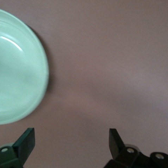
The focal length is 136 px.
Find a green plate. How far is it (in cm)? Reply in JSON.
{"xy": [39, 52], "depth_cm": 23.7}
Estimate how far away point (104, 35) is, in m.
0.251
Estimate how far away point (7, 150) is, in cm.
10.5
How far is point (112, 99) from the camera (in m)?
0.278
